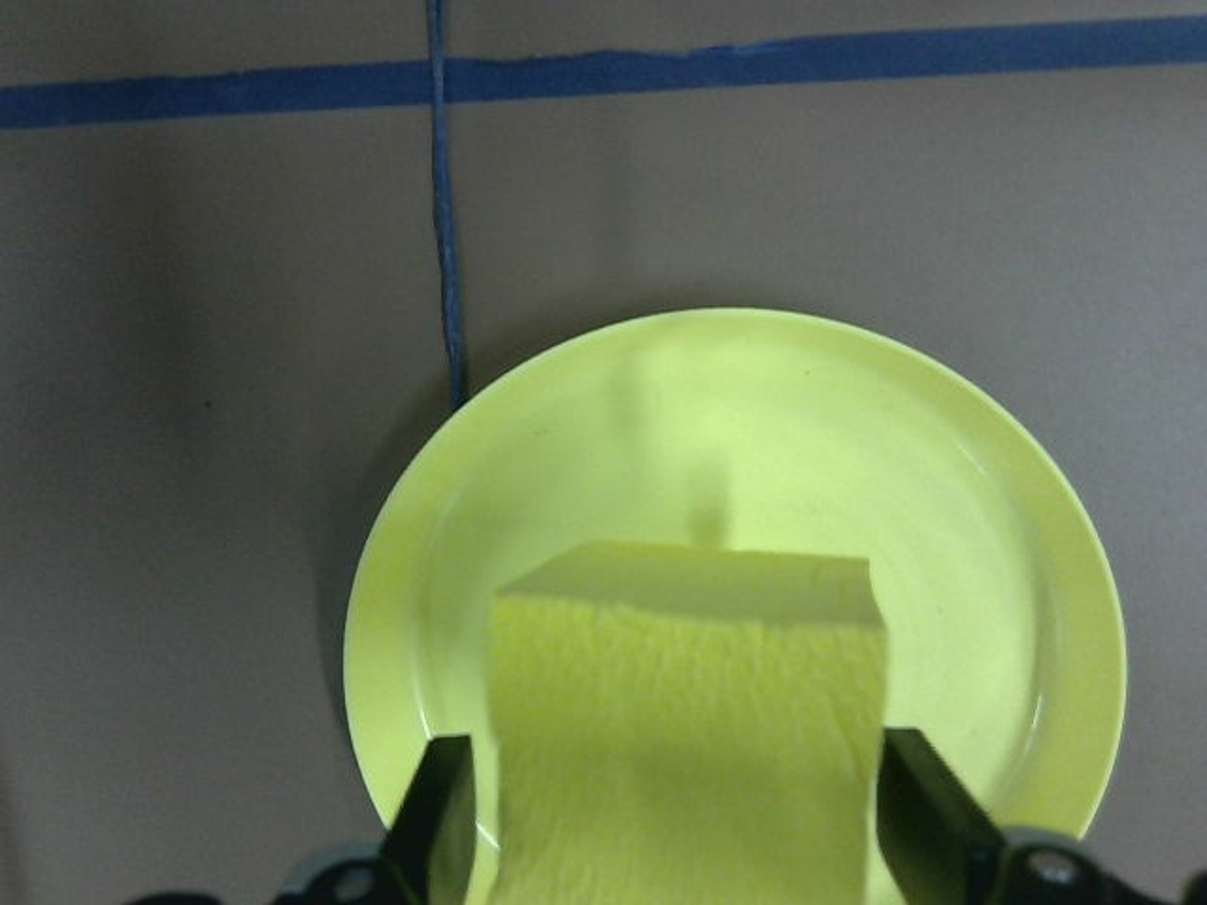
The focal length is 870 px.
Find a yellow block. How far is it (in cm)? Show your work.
Location: (689, 736)
Endpoints: (493, 724), (881, 724)
Apparent size = 881 - 493 = 388 px
Actual size ~ 6.6 cm
Depth = focal length * actual size / apparent size = 870 * 6.6 / 388 = 14.8 cm
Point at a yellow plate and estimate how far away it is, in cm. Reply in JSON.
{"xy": [981, 491], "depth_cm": 21.0}
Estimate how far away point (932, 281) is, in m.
0.210
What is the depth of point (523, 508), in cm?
22.0
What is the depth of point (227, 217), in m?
0.220
